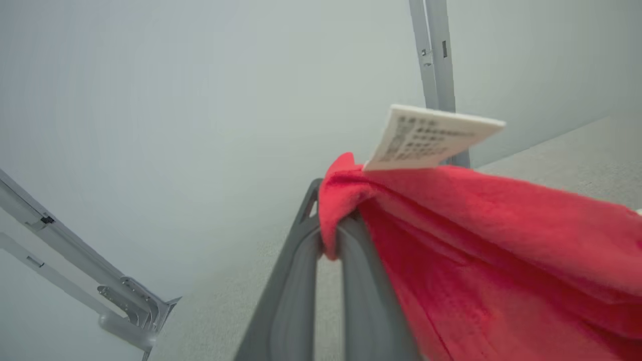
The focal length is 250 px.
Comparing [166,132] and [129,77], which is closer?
[129,77]

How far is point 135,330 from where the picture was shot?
25.50 inches

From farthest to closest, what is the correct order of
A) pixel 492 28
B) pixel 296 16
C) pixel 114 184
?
pixel 114 184 → pixel 492 28 → pixel 296 16

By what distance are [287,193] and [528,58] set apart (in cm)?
67.8

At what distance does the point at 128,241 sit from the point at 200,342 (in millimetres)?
578

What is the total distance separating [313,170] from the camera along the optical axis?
0.651 m

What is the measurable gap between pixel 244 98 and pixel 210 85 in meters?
0.073

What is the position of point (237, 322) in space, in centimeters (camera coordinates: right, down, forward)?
(-10.1, 18.2, 29.4)

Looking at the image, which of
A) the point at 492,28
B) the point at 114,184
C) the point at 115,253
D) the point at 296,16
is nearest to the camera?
the point at 296,16

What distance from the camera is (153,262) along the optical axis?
2.441 ft

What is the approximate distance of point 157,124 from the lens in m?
0.548

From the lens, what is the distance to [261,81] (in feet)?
1.739

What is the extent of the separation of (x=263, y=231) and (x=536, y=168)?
2.067 ft

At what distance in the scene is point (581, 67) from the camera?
0.573 meters

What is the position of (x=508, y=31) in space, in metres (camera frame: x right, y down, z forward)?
(0.418, -0.315, 0.521)

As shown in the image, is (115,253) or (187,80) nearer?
(187,80)

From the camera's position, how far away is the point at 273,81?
532 mm

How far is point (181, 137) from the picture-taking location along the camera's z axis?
569mm

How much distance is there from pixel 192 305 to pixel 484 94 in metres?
0.742

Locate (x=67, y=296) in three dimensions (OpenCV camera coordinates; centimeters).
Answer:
(-57.8, 28.3, 52.5)

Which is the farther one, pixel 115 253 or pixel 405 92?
pixel 115 253

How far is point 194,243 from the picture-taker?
2.389 feet

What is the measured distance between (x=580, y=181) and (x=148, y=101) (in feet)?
2.452
